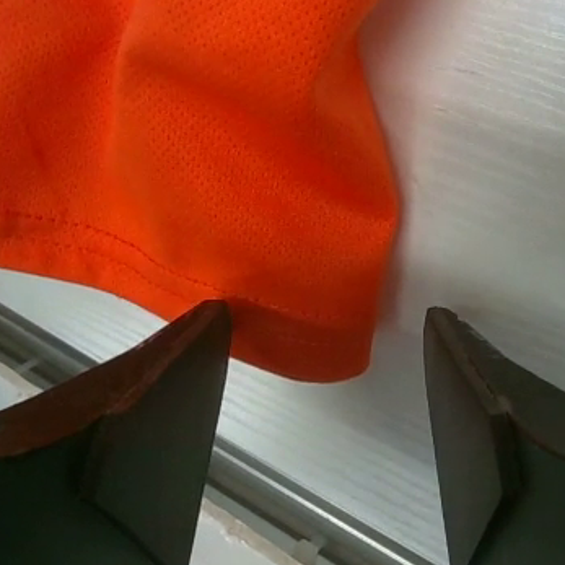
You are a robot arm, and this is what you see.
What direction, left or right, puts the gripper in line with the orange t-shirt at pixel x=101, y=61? left
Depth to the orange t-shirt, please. 159 millimetres
